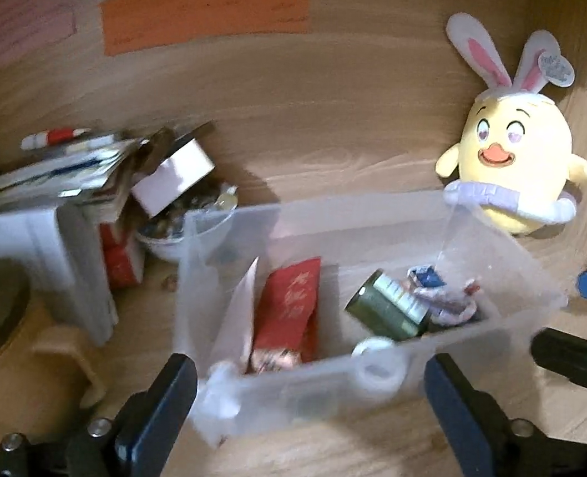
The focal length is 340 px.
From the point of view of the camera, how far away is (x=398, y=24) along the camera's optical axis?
12.70 inches

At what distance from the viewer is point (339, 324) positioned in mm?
271

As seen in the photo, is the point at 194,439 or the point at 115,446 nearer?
the point at 115,446

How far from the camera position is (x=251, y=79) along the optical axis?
1.071 feet

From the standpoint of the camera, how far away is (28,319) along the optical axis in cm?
14.5

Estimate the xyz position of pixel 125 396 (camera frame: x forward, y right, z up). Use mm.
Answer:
(214, -129, -116)

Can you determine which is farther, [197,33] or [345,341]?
[197,33]

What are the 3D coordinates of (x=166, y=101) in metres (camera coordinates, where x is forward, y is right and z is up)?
(0.314, -0.130, 0.142)

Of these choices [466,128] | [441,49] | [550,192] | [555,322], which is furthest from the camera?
[466,128]

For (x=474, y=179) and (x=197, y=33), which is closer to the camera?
(x=197, y=33)

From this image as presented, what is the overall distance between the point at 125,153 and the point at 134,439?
0.779 feet

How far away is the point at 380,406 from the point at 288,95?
12.24 inches

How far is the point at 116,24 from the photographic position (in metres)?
0.25

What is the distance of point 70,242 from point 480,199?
0.38m

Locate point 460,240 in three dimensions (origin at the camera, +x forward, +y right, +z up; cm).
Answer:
(31.1, 16.5, 0.1)

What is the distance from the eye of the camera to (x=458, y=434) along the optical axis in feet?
0.24

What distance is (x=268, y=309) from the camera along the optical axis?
26.2 cm

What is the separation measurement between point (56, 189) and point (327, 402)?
0.23 meters

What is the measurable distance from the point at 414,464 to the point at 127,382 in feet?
0.71

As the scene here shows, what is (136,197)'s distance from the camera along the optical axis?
29.9cm

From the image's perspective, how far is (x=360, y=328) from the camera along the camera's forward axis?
26.7 centimetres

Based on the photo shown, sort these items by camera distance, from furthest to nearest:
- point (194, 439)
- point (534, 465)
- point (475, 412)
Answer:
1. point (194, 439)
2. point (475, 412)
3. point (534, 465)

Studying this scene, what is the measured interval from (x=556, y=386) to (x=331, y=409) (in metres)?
0.19
